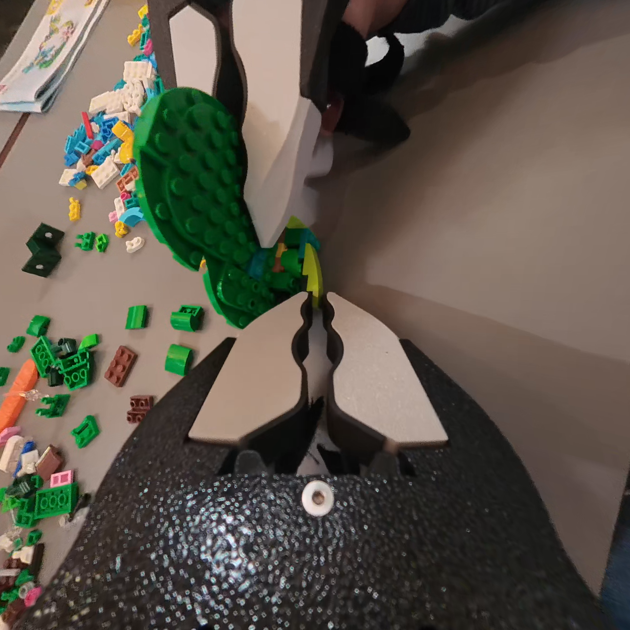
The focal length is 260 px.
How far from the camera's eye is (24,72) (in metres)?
0.336

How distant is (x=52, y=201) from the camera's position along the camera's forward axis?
0.858ft

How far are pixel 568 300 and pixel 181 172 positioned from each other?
0.159 metres

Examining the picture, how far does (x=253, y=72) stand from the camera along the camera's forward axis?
93mm

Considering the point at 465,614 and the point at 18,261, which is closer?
the point at 465,614

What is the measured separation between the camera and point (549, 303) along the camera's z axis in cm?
11.6

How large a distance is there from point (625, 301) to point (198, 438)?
16.4 centimetres

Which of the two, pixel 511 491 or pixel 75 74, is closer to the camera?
pixel 511 491

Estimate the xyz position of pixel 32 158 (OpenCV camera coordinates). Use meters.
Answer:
(-0.315, -0.174, 0.295)

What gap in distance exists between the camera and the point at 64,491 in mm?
170

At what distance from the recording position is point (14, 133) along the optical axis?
326 mm

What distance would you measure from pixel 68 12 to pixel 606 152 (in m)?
0.600

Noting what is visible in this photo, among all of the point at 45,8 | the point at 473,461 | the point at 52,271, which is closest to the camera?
the point at 473,461

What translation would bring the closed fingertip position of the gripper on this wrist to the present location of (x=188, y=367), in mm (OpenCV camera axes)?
(-80, 43, 23)

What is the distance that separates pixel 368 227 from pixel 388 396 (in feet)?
0.348

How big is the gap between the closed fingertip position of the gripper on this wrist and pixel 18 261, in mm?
311

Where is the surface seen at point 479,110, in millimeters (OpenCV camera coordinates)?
(91, -113, 145)

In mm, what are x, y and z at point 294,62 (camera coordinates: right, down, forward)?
(-7, -81, 85)

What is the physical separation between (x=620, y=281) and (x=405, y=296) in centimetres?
8.4

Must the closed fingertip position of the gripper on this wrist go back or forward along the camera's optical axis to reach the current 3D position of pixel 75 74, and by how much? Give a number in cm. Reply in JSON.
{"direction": "forward", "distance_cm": 16.5}

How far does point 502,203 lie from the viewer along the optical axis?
131mm

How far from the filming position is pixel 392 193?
151 mm

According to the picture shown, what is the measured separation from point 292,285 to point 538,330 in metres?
0.112

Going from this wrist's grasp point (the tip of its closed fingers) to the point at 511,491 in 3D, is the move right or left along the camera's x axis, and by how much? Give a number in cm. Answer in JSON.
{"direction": "right", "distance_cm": 4.0}

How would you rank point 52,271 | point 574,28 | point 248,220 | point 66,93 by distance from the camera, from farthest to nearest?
point 66,93
point 52,271
point 574,28
point 248,220

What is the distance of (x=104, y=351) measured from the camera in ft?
0.633
